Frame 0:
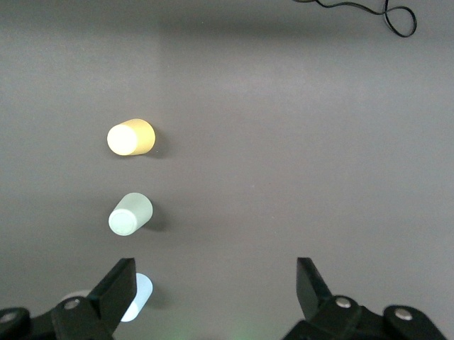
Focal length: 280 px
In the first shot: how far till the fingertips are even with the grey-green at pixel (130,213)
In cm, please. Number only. 36.8
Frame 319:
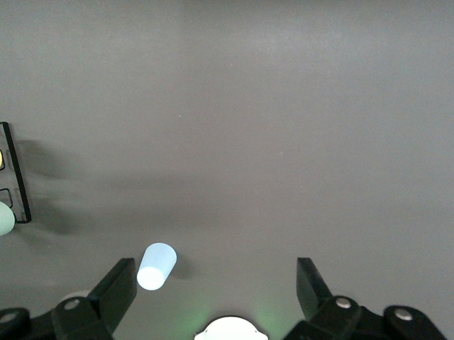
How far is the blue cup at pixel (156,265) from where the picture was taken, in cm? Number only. 56.5
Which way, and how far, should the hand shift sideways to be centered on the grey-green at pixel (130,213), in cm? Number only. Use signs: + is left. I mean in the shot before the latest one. +17.7
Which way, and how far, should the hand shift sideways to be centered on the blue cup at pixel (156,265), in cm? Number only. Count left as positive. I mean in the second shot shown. +13.5
